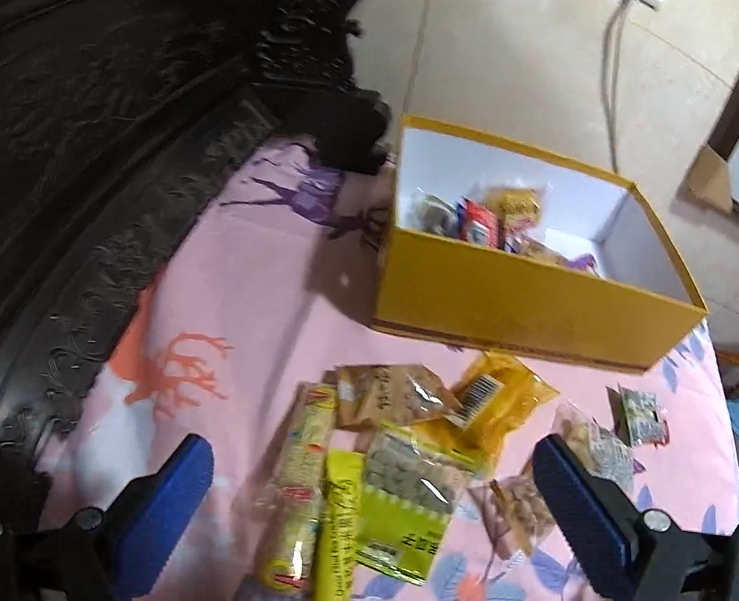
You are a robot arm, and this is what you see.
range to the yellow box at (x=525, y=301) (mm): 309
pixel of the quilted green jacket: no quilted green jacket in this image
green bag visible: yes
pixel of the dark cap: not found
straight-line distance the spot at pixel (x=467, y=177) to the orange pack at (x=493, y=398) (mm): 296
long yellow bar in frame: yes
